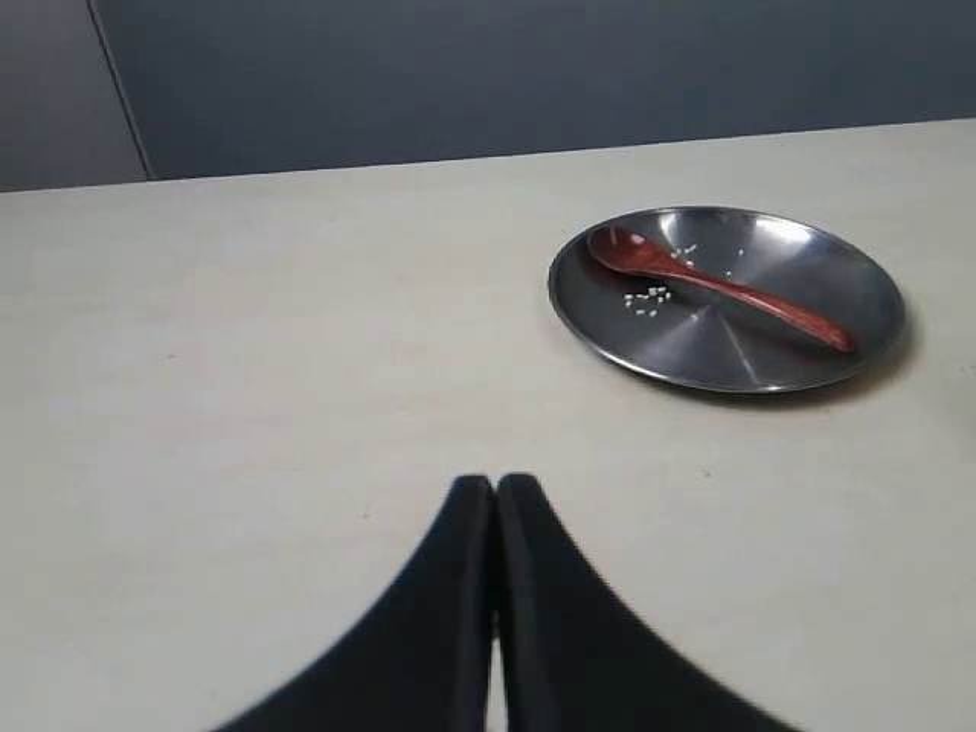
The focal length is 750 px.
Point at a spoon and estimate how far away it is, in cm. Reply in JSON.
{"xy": [621, 250], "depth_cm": 50.0}
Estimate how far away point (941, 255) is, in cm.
50.5
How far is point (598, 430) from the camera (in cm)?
38.1
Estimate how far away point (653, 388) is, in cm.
40.7
